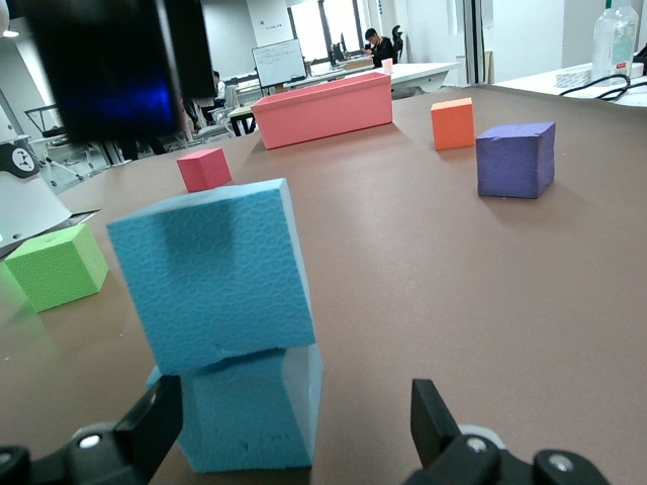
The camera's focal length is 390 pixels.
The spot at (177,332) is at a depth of 14.4cm.
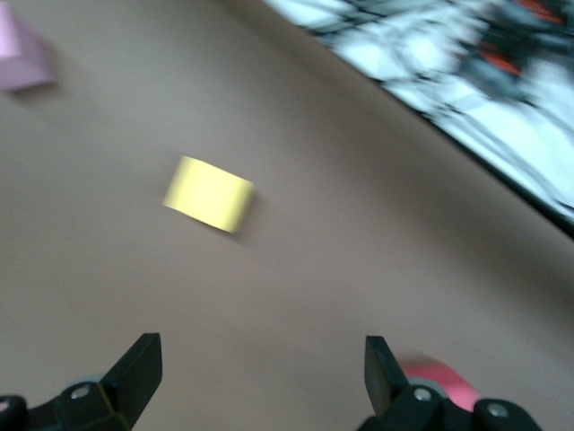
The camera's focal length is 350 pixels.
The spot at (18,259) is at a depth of 43.0cm.
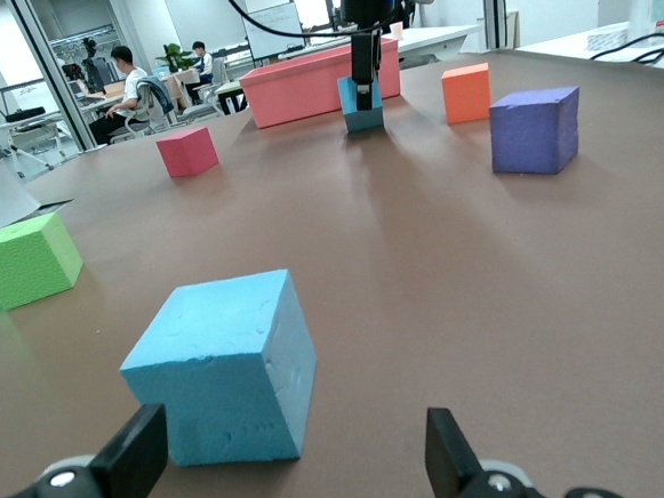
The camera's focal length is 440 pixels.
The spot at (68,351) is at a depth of 31.0cm.
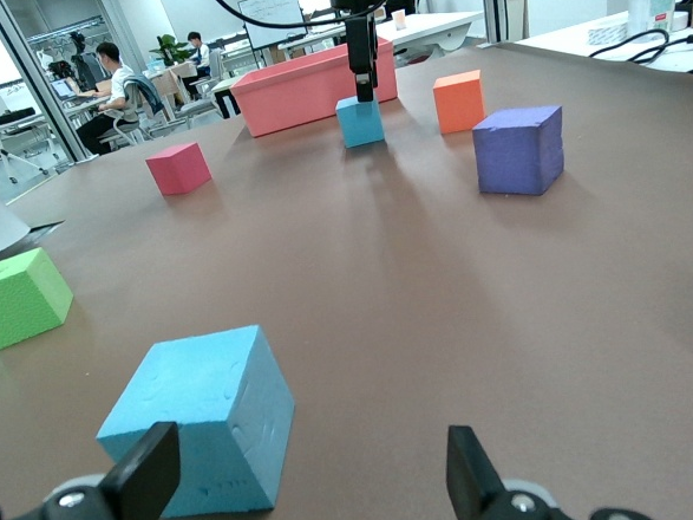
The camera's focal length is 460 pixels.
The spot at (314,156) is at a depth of 69.4cm.
